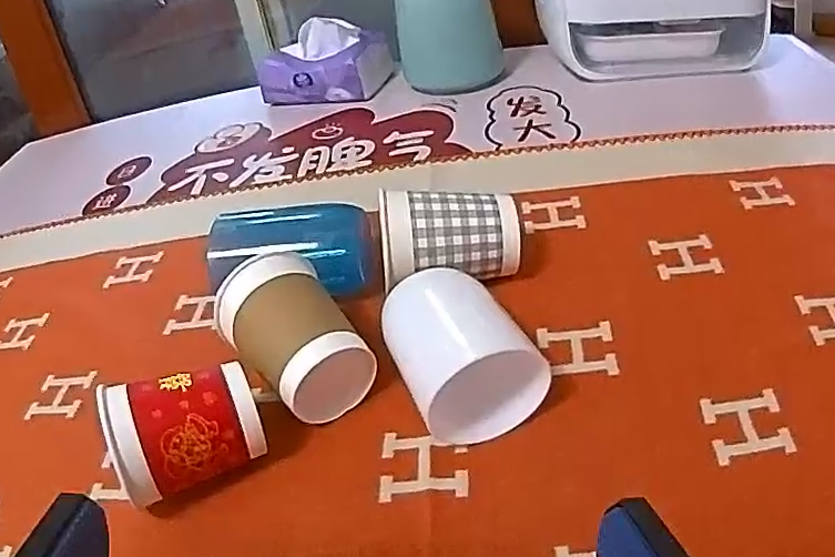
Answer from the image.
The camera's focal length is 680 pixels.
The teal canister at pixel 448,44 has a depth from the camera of 71.5 cm.
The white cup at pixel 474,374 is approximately 6.6 cm in width.
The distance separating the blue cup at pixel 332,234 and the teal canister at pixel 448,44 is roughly 37.9 cm.
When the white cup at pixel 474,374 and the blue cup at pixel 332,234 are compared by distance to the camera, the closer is the white cup.
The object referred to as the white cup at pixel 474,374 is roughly 10.5 cm long.
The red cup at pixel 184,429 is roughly 8.3 cm across.
